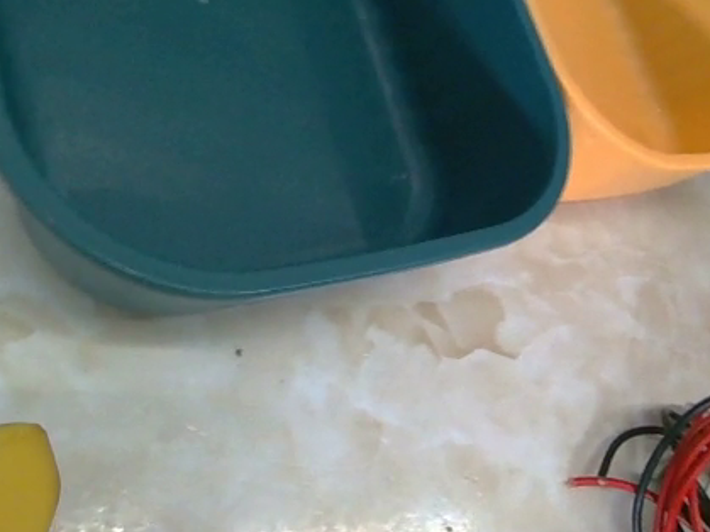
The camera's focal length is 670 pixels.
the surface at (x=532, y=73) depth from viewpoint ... 0.210 meters
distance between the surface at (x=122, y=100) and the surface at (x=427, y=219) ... 0.110 meters
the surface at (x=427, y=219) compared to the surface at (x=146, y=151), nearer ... the surface at (x=146, y=151)
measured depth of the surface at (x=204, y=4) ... 0.232 meters
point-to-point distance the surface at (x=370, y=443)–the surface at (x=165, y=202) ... 0.098 meters
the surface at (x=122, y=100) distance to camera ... 0.207 meters
